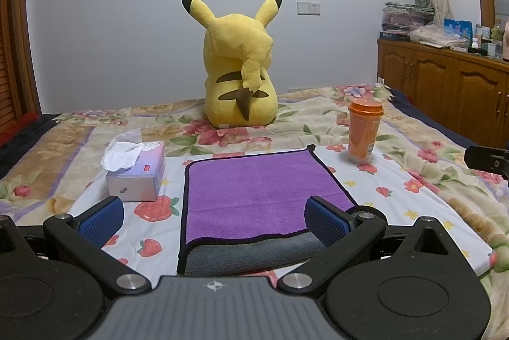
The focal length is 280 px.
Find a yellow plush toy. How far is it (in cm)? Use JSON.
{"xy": [239, 90], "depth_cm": 82.2}
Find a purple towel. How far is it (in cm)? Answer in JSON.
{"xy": [250, 198], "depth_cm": 48.7}
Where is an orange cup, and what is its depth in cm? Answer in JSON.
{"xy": [365, 111], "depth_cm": 53.8}
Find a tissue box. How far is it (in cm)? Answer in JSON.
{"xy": [136, 184], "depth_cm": 48.4}
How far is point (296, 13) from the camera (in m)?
1.754
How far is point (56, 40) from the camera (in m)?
1.666
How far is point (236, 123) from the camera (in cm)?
87.1
